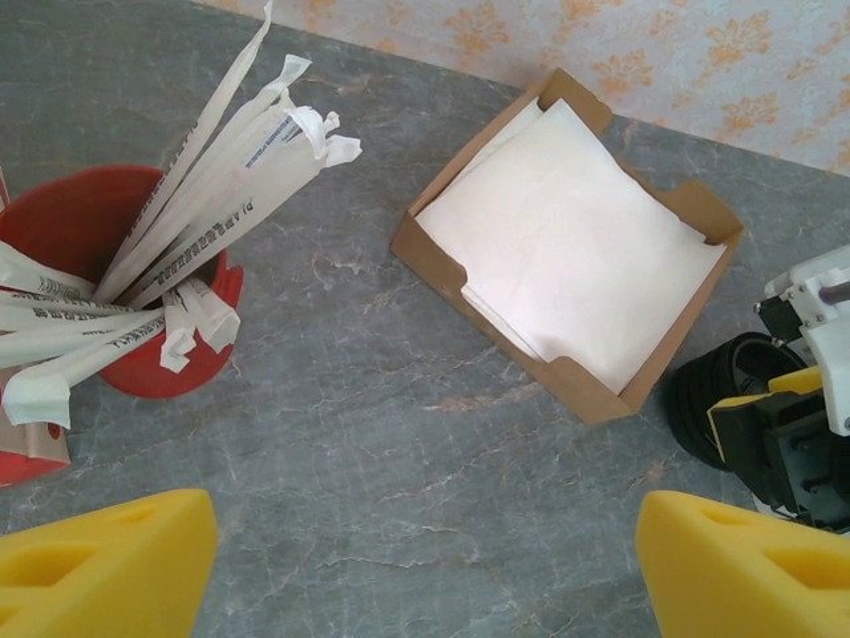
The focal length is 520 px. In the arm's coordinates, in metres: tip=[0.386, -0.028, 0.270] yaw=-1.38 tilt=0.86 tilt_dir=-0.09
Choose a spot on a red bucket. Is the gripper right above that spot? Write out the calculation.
Red bucket: pixel (72, 222)
Spot straight below the gripper: (308, 517)
Gap right in the image ≈ -0.135 m
Gap up in the image ≈ 0.141 m
Image right, in the arm's axes = (cos(yaw), sin(yaw)) = (cos(-1.38), sin(-1.38)) = (0.190, -0.982)
Image up, in the arm's axes = (-sin(yaw), cos(yaw)) = (0.982, 0.190)
Move = gap right × image right + gap up × image up = -0.135 × (0.190, -0.982) + 0.141 × (0.982, 0.190) = (0.113, 0.159) m
New position = tip + move = (0.386, -0.028) + (0.113, 0.159) = (0.499, 0.131) m
Length of the move = √(0.113² + 0.159²) = 0.195 m
Lined up (within 0.02 m)? 0.195 ≥ 0.02, so no
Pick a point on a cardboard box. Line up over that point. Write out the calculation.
Cardboard box: pixel (697, 206)
Spot straight below the gripper: (308, 517)
Gap right in the image ≈ 0.306 m
Gap up in the image ≈ 0.244 m
Image right, in the arm's axes = (cos(yaw), sin(yaw)) = (cos(-1.38), sin(-1.38)) = (0.190, -0.982)
Image up, in the arm's axes = (-sin(yaw), cos(yaw)) = (0.982, 0.190)
Move = gap right × image right + gap up × image up = 0.306 × (0.190, -0.982) + 0.244 × (0.982, 0.190) = (0.298, -0.254) m
New position = tip + move = (0.386, -0.028) + (0.298, -0.254) = (0.684, -0.282) m
Length of the move = √(0.298² + (-0.254)²) = 0.392 m
Lined up before the move (within 0.02 m)? 0.392 ≥ 0.02, so no
